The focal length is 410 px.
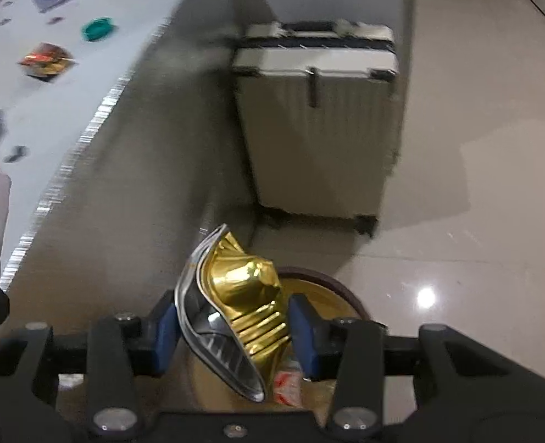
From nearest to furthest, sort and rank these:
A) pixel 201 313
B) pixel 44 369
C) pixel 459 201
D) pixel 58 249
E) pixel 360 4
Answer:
1. pixel 44 369
2. pixel 201 313
3. pixel 58 249
4. pixel 360 4
5. pixel 459 201

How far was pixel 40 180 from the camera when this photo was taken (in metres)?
0.358

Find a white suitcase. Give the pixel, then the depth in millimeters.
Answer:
[317,126], 857 millimeters

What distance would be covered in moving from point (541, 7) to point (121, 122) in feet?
8.254

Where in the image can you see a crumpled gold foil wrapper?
[245,303]

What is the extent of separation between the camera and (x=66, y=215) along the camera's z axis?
36.1 centimetres

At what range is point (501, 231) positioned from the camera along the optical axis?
1079 mm

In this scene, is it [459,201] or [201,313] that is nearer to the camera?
[201,313]

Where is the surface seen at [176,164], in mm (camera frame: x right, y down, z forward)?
(-146, -88, 611)

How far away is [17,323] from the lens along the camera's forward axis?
0.297 meters

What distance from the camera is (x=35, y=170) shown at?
368 millimetres

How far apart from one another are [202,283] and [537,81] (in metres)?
1.884

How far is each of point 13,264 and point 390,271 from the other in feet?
3.073

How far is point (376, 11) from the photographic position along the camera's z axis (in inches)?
32.61

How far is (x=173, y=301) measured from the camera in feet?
0.417

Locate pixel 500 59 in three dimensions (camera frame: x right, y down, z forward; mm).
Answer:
(1060, -721, 1560)

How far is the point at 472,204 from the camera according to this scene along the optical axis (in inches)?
45.06

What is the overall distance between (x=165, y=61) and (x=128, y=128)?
13.8 centimetres

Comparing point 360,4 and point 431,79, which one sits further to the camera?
point 431,79
